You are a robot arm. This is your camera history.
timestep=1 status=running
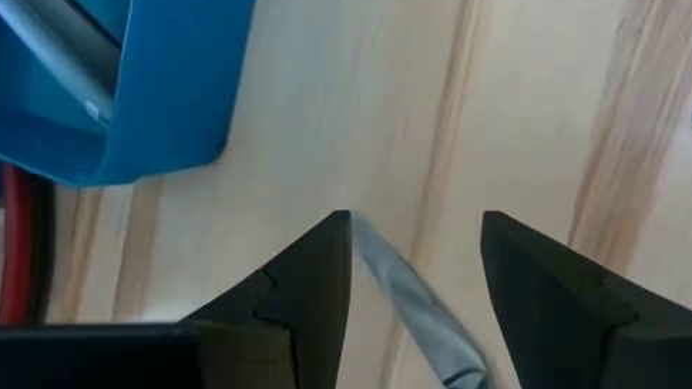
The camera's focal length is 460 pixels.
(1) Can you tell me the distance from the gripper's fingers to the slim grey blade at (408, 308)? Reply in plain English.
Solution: Estimated at 3.5 inches.
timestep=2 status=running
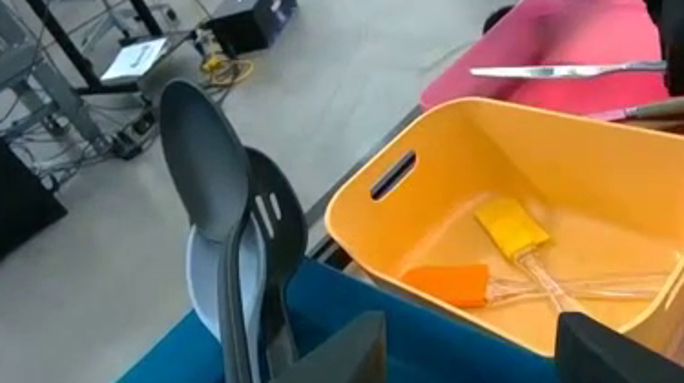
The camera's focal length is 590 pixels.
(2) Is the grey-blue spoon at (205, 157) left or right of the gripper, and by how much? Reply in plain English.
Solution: 5.3 inches left, roughly.
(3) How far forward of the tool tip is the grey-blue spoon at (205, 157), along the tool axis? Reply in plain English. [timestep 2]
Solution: About 9.3 inches, forward only.
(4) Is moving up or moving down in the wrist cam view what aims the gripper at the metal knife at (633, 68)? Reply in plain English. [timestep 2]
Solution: Shift up, then it points at the metal knife at (633, 68).
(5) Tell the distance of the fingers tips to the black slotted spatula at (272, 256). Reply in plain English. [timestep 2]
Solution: Looks like 9.8 inches.
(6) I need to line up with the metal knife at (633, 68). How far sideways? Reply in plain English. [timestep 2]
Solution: My estimate is 6.2 inches right.
